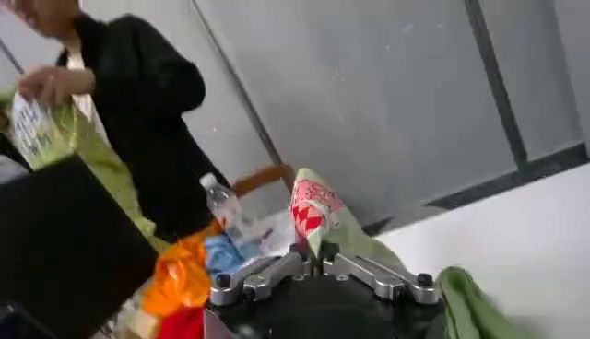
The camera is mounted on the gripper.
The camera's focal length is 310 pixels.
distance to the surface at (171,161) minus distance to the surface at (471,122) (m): -0.75
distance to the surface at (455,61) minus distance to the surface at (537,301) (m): 1.22
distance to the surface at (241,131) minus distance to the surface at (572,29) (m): 0.54
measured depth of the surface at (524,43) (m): 1.47
